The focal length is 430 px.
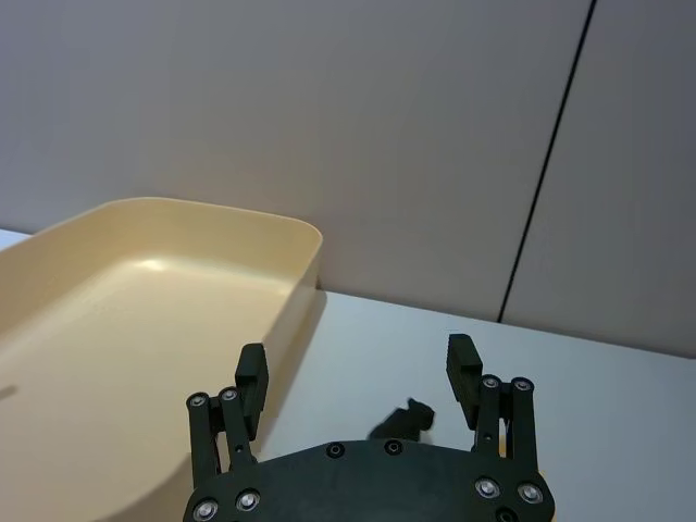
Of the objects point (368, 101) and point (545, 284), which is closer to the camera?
point (368, 101)

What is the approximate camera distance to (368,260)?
0.472 m

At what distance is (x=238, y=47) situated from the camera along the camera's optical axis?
0.395 meters

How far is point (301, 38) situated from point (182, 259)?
10.97 inches

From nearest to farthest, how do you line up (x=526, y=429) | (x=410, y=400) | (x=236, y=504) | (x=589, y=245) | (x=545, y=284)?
(x=236, y=504), (x=526, y=429), (x=410, y=400), (x=589, y=245), (x=545, y=284)

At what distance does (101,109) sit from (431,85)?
1.137 ft

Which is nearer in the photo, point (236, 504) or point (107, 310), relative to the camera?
point (236, 504)

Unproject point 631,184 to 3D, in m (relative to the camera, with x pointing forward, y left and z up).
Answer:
(0.375, -0.251, 0.068)

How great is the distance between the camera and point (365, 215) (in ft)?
1.467

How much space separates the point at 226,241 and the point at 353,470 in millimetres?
410

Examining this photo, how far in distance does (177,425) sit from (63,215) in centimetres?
36.5

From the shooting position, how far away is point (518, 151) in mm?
384

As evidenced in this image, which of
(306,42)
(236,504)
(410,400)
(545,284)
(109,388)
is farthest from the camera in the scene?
(545,284)

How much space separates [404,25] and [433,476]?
35.8 centimetres

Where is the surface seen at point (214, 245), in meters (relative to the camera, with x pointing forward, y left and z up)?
(0.493, 0.151, 0.019)

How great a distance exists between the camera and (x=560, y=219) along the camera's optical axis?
403 mm

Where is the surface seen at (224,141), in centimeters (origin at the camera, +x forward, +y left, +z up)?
(44.3, 12.6, 12.4)

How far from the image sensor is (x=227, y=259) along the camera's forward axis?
1.626 feet

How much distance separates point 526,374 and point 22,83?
602 millimetres

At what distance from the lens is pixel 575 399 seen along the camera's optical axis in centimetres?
37.1

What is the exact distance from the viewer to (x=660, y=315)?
423 millimetres

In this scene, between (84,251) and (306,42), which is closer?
(306,42)

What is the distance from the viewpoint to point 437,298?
1.553 ft
